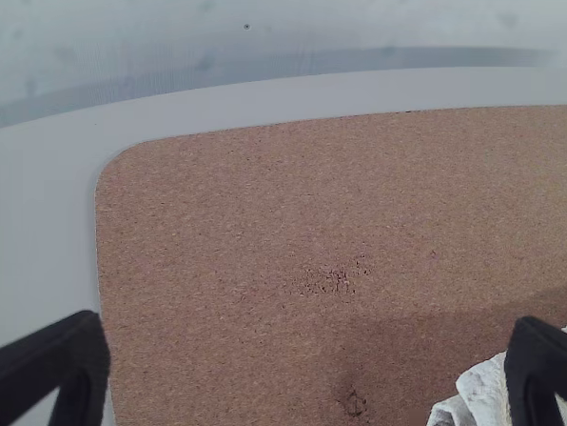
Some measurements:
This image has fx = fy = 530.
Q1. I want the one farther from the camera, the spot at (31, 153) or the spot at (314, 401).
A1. spot at (31, 153)

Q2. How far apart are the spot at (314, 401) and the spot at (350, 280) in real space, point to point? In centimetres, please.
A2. 7.2

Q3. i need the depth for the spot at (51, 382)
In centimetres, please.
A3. 7.1

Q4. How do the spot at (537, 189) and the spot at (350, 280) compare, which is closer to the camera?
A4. spot at (350, 280)

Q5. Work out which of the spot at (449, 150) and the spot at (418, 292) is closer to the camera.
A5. spot at (418, 292)

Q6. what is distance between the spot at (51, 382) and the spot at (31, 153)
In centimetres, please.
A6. 29.6

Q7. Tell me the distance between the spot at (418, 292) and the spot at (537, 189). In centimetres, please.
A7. 13.2

